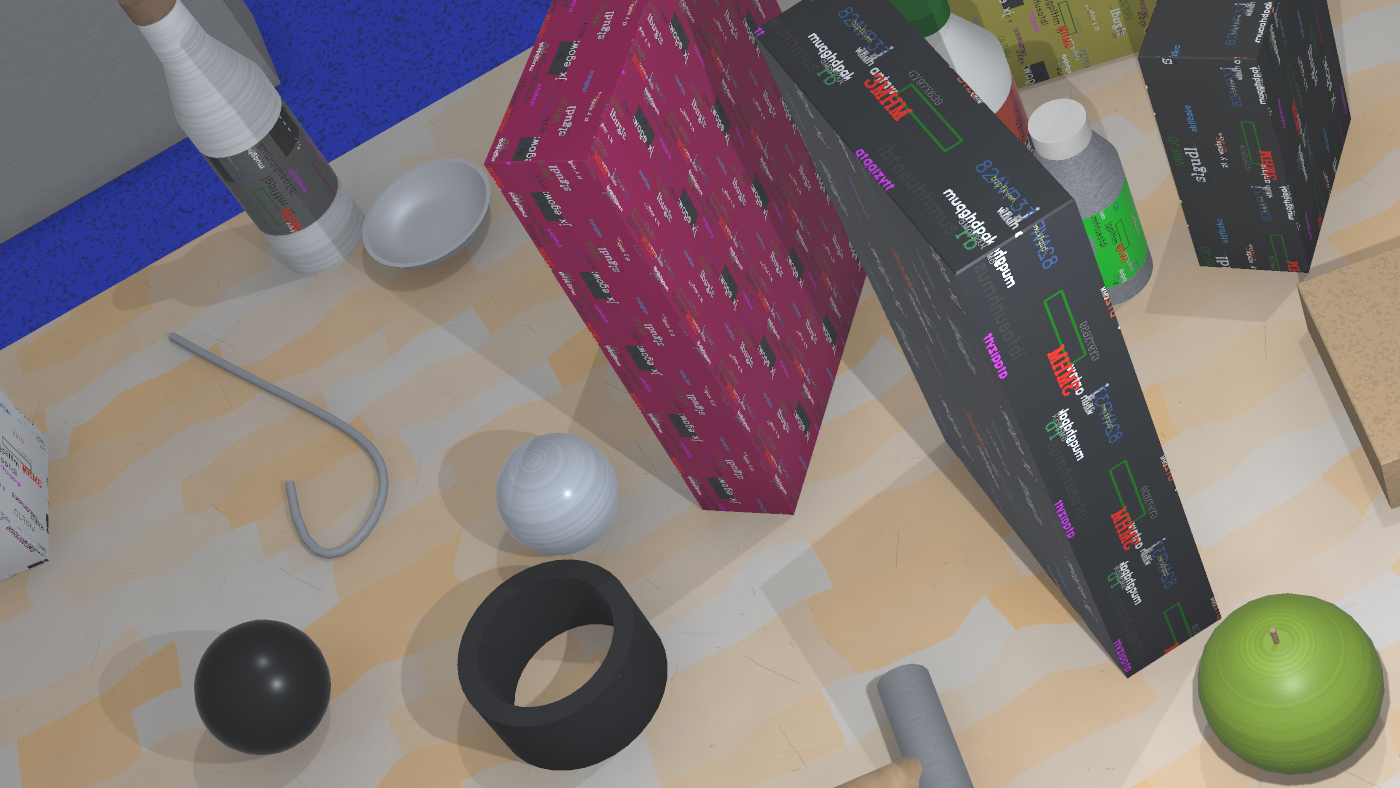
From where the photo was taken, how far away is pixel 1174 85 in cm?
112.6

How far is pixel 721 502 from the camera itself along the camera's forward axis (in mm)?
1246

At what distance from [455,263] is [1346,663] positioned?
65.2 cm

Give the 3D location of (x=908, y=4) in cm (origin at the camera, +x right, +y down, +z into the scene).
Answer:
(10.7, -20.0, 118.5)

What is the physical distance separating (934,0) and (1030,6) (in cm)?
15.2

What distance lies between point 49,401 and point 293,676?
1.252ft

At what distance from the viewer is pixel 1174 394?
1196 mm

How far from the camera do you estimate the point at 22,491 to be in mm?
1417

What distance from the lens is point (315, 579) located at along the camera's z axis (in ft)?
4.364

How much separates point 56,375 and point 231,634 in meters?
0.362

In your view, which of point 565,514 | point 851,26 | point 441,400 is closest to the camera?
point 851,26

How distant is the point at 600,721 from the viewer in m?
1.164

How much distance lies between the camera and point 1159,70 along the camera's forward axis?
3.676 ft

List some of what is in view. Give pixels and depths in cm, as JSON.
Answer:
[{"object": "box", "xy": [997, 316], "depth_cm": 90.1}, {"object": "bottle", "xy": [1094, 193], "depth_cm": 117.9}]

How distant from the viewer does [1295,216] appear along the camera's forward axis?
1.177 m

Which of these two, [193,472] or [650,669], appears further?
[193,472]

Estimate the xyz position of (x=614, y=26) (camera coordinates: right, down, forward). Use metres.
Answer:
(-0.040, -0.170, 1.070)

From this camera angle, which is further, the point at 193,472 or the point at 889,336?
the point at 193,472
